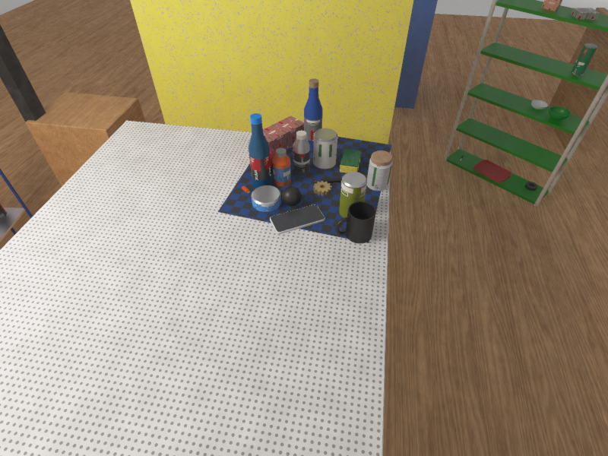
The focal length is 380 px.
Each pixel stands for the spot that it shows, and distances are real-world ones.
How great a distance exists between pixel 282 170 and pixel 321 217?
0.629 feet

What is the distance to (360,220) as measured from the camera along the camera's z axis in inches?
37.31

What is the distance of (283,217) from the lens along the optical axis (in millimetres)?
1063

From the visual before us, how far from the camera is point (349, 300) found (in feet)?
2.892

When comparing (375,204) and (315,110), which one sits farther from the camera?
(315,110)

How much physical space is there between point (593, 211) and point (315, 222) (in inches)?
79.13

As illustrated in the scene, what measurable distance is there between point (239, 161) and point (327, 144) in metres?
0.303

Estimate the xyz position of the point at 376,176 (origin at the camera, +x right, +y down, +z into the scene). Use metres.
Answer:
(0.210, -0.149, 1.114)

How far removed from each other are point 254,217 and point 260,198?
5.6 cm

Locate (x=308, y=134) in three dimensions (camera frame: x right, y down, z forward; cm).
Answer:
(1.4, -30.7, 126.8)

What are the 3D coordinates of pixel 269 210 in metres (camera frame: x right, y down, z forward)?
(-0.097, -0.048, 1.084)

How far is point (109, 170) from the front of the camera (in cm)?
123.0

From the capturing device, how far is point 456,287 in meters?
1.837

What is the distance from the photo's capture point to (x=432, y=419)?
4.654ft

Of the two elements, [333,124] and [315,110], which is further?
[333,124]

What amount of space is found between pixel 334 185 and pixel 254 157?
0.260m

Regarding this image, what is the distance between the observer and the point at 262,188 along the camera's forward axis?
1110 mm

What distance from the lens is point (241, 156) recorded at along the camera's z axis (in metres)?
1.286

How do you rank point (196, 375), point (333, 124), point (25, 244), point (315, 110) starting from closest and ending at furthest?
point (196, 375) → point (25, 244) → point (315, 110) → point (333, 124)

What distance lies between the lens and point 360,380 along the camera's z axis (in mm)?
751

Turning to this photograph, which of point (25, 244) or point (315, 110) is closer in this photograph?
point (25, 244)

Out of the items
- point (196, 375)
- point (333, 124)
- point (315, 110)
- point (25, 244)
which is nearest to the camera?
point (196, 375)

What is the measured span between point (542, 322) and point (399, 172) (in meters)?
1.184
